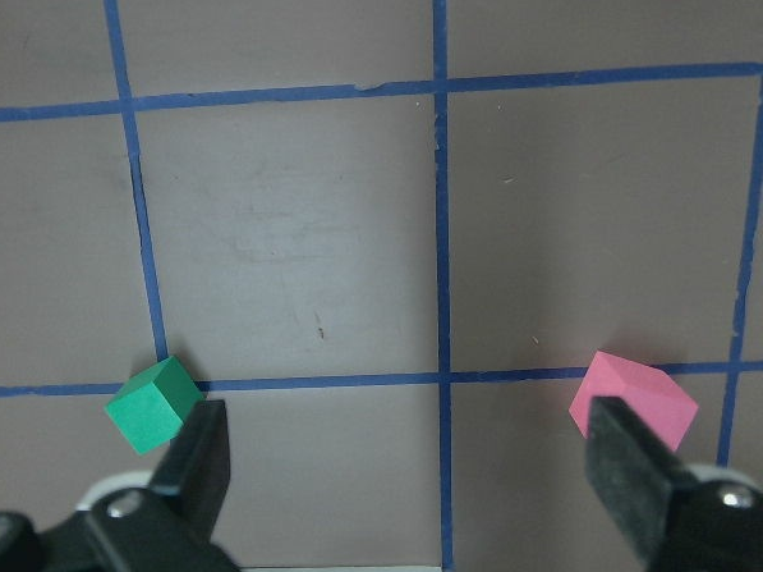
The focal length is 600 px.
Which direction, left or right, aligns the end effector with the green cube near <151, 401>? left
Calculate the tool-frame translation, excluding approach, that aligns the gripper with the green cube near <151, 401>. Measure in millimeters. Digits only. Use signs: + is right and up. -182, -128
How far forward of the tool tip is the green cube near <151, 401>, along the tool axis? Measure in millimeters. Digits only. 277
